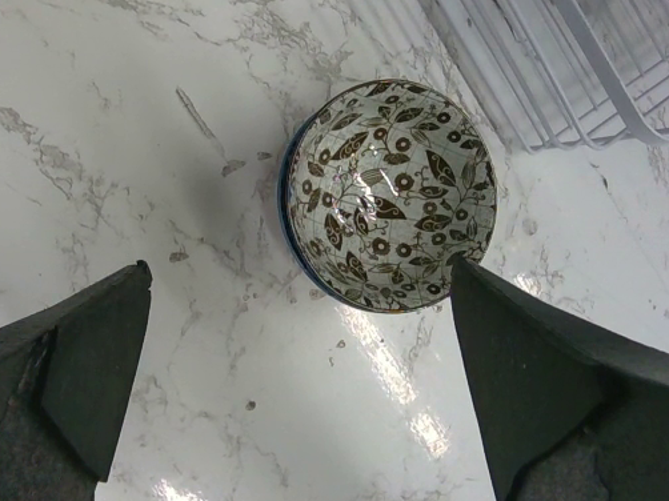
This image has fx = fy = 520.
Only counting the approach direction, the patterned bowl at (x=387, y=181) is forward of the fingertip plane by 13 centimeters.
The left/right gap between the gripper fingers and the patterned bowl measures 5 centimeters right.
From the fingertips, the distance to the dish rack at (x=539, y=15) comes to 36 centimeters.
